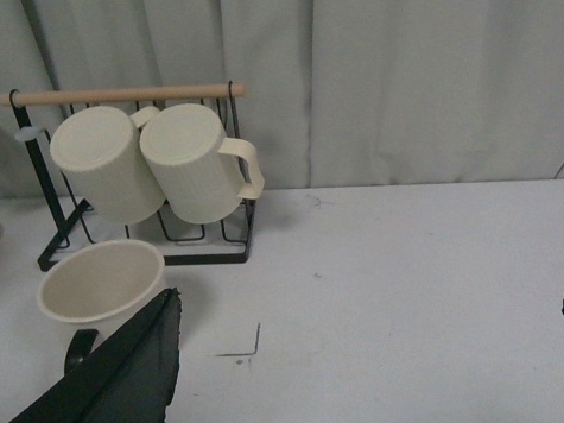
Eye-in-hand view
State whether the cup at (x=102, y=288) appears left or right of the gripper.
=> left
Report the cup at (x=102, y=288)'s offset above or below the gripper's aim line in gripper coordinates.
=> down by 21.6 cm
